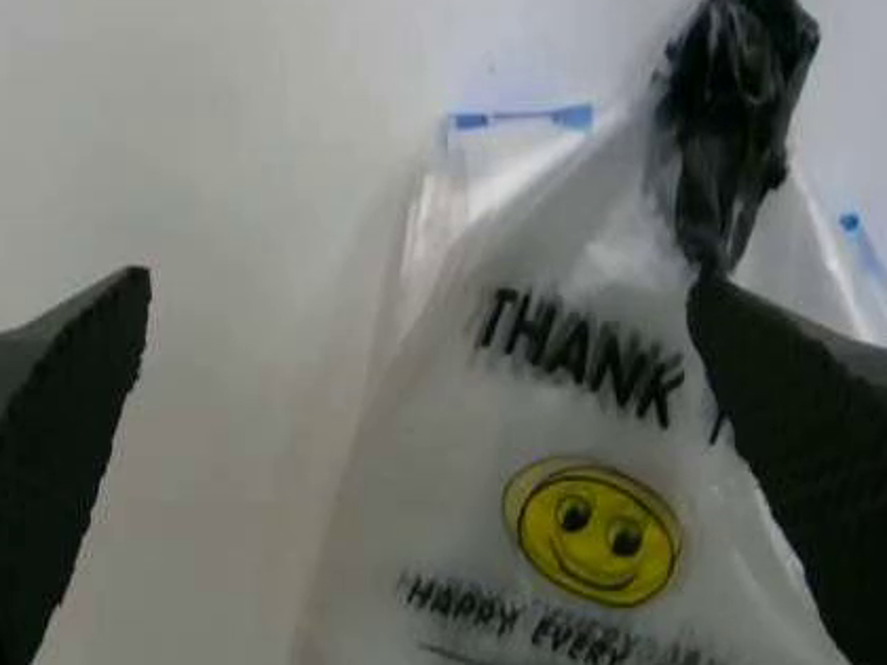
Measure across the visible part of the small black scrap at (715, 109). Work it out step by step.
Real size ~ 7.2 cm
Opposite edges: (661, 96), (788, 128)
Apparent size = sqrt((788 - 661)**2 + (128 - 96)**2) = 131 px
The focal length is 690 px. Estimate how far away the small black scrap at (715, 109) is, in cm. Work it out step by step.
Distance from the camera = focal length * real size / apparent size = 690 * 7.2 / 131 = 37.9 cm
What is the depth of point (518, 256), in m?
0.375
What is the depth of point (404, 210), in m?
0.405
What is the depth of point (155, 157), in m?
0.382
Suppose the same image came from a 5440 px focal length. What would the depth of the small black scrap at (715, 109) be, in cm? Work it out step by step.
Distance from the camera = focal length * real size / apparent size = 5440 * 7.2 / 131 = 299.0 cm
